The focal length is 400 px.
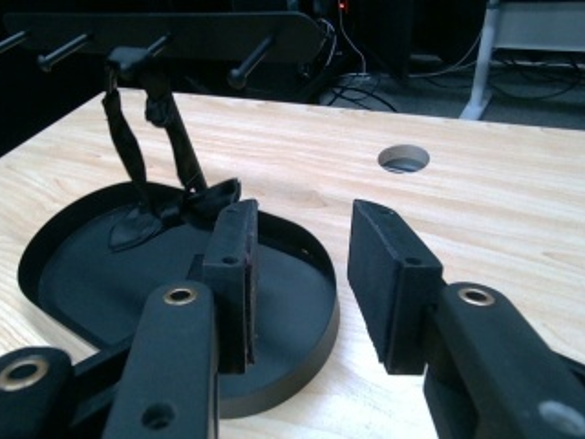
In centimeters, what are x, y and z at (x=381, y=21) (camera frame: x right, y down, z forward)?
(34.4, -77.4, 156.4)

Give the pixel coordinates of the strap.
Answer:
[127, 136]

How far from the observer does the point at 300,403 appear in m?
0.243

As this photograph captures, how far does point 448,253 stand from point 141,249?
26.6 centimetres

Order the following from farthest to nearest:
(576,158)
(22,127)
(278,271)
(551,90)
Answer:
(551,90), (22,127), (576,158), (278,271)

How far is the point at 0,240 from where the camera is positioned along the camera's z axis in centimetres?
41.4

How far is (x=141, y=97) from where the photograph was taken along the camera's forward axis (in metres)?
0.632

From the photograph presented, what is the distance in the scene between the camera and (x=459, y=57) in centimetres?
178.1

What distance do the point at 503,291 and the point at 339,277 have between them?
0.369 feet

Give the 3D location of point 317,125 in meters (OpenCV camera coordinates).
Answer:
(0.029, -0.113, 0.479)

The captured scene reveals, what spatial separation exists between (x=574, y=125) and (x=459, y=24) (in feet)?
2.086

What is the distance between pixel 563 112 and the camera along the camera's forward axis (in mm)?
1486

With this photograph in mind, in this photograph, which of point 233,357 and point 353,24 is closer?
point 233,357

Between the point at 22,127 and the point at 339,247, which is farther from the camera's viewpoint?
the point at 22,127

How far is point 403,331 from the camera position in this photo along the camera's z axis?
0.078 meters

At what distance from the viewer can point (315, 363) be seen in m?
0.245

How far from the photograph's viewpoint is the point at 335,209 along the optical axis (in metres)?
0.365

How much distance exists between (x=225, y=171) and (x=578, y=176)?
1.083 ft
